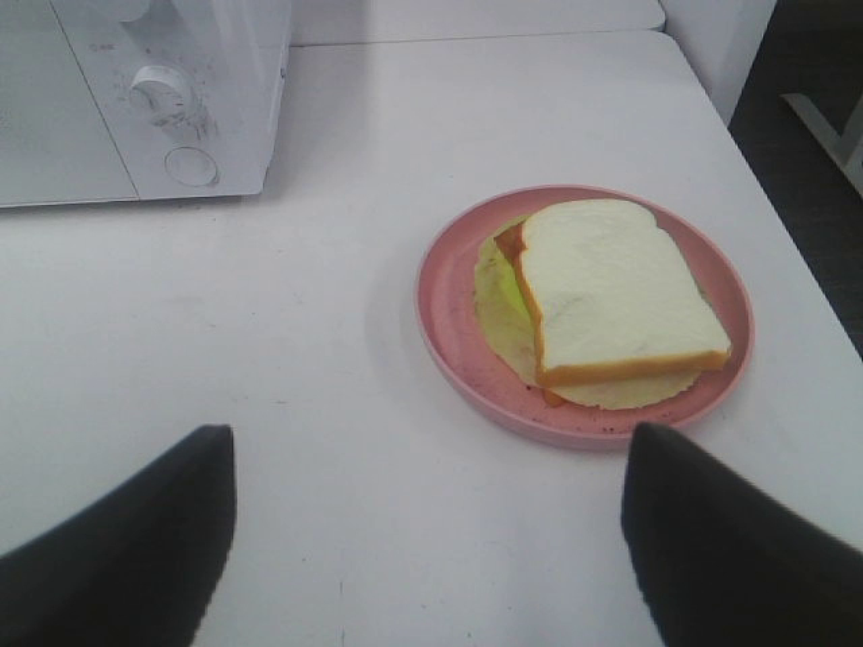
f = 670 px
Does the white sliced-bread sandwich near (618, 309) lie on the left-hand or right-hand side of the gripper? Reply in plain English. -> With respect to the fingers, the white sliced-bread sandwich near (618, 309) is located on the right.
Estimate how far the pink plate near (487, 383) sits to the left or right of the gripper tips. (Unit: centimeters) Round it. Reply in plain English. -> The arm's lateral step to align the jaws with the pink plate near (487, 383) is 4 cm to the right.
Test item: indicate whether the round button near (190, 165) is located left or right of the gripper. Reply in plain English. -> Compared with the jaws, the round button near (190, 165) is off to the left.
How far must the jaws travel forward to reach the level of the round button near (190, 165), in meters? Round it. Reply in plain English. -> In the pointing direction, the distance still to close between the jaws and the round button near (190, 165) is 0.40 m.
